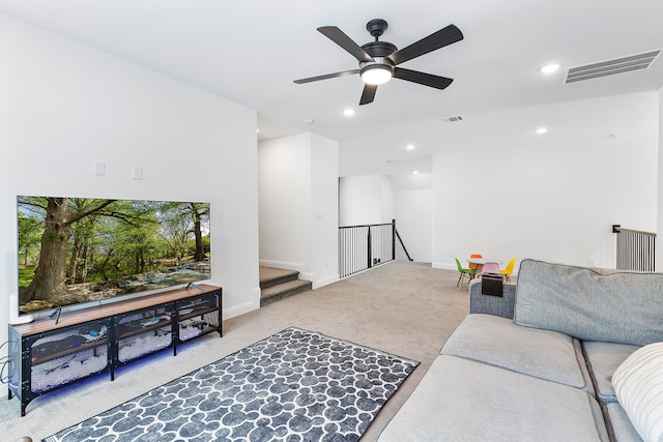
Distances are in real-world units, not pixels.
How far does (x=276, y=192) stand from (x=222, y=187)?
1.88 metres

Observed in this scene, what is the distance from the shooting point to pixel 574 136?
5.51 m

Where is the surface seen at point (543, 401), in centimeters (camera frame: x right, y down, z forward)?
(88, 75, 126)

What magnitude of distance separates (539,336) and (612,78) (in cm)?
301

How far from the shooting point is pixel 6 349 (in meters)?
2.19

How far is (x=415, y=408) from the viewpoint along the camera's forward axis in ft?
4.09

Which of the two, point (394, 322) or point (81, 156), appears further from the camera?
point (394, 322)

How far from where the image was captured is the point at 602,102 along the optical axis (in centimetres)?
391

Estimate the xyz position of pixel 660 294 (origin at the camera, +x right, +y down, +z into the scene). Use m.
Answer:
(1.92, 0.43, 1.78)

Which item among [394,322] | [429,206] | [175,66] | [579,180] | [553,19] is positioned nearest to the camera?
[553,19]

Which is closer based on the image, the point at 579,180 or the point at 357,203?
the point at 579,180

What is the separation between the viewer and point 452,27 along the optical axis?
1.82 metres

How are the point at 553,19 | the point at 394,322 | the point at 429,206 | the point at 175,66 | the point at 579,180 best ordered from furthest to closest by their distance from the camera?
the point at 429,206
the point at 579,180
the point at 394,322
the point at 175,66
the point at 553,19

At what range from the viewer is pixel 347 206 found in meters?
10.6

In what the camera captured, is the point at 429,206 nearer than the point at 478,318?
No

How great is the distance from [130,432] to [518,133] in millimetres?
6308

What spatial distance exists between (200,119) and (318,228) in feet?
8.57

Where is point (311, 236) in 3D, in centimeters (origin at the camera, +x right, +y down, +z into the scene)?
(-34, 26, 516)

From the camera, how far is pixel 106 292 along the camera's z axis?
98.9 inches

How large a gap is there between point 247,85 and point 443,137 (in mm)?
3758

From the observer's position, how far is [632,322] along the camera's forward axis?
1.79m

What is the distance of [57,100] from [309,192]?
3290 mm

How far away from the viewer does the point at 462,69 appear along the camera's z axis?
2.97 m
